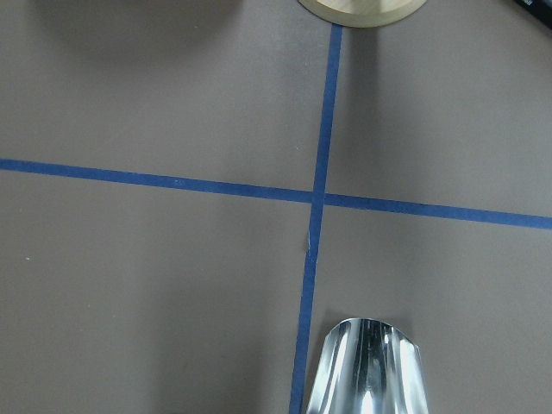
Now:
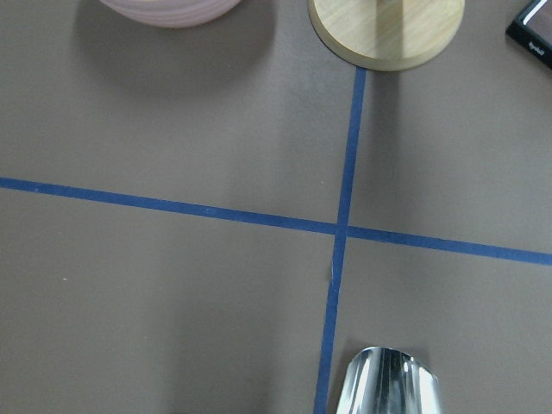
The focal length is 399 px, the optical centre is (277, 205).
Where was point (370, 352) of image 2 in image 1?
[348, 324]
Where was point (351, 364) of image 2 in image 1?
[328, 337]
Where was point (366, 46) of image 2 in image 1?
[342, 0]
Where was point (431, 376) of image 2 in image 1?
[413, 346]
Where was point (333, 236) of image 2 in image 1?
[309, 205]
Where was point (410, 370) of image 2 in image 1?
[391, 340]
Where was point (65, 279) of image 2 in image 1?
[29, 257]
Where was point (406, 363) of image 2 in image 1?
[387, 333]
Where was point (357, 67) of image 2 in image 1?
[332, 24]
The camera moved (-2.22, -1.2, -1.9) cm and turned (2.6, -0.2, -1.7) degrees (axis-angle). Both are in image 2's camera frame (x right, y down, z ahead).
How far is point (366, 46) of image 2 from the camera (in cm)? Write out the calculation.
Same point in image 1: (342, 0)
Lens distortion: small
With the camera's turn undone = (342, 0) rotated by (-2.6, 0.2, 1.7) degrees = (348, 24)
Shift in y = 24 - 46 = -22 px
Pixels from centre = 24 - 205 = -181 px
Depth = (focal length * move down - pixels from centre * move ahead) / shift = (399 * (-1.2) - (-181) * (-1.9)) / (-22) = (-478.8 - 343.9) / (-22) = -822.7 / (-22) = 37.4 cm
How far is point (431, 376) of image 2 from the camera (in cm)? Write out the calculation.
Same point in image 1: (413, 346)
Lens distortion: small
With the camera's turn undone = (413, 346) rotated by (-2.6, 0.2, 1.7) degrees = (412, 371)
Shift in x = 412 - 431 = -19 px
Pixels from centre = 412 - 277 = 135 px
Depth = (focal length * move right - pixels from centre * move ahead) / shift = (399 * (-2.22) - 135 * (-1.9)) / (-19) = (-885.78 - (-256.5)) / (-19) = -629.28 / (-19) = 33.1 cm
